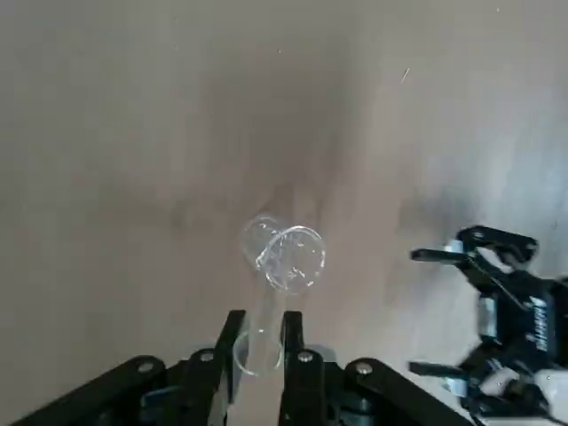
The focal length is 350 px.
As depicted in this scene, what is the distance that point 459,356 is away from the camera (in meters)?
0.448

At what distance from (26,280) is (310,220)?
0.699 feet

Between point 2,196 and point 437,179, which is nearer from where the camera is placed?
point 2,196

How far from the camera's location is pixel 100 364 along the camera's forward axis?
0.832 feet

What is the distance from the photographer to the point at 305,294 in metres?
0.322

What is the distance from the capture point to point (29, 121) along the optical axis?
20.7cm

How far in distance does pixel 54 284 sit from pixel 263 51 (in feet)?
0.732

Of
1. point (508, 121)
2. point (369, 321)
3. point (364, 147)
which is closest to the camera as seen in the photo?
point (364, 147)

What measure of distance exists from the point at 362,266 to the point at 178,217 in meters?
0.186

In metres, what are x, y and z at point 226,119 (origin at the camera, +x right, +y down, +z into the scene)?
(-0.044, -0.074, 0.259)

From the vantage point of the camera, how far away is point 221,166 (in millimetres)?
264

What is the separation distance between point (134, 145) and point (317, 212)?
0.158m

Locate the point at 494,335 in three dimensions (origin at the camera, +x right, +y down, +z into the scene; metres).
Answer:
(0.170, 0.096, 0.277)

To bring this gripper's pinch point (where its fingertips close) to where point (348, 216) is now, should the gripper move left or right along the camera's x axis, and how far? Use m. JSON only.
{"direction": "right", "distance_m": 0.067}

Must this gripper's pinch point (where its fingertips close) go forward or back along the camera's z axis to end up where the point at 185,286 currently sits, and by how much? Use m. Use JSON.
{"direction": "forward", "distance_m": 0.115}

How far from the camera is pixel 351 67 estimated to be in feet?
0.968

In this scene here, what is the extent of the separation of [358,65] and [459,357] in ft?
1.268

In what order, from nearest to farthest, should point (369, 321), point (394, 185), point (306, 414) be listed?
point (306, 414) → point (394, 185) → point (369, 321)

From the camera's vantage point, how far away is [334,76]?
290 millimetres

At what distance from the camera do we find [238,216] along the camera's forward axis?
0.914ft

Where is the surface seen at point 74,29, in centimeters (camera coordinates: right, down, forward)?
(-12.8, -11.5, 20.8)

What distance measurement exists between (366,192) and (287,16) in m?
0.165

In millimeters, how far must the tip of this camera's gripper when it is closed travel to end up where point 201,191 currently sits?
139

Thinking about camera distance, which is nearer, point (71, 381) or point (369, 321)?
point (71, 381)

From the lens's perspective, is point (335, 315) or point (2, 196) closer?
point (2, 196)

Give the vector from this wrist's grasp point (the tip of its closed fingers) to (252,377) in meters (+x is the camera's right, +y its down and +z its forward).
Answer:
(-0.022, 0.096, 0.159)

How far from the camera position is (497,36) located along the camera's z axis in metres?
0.362
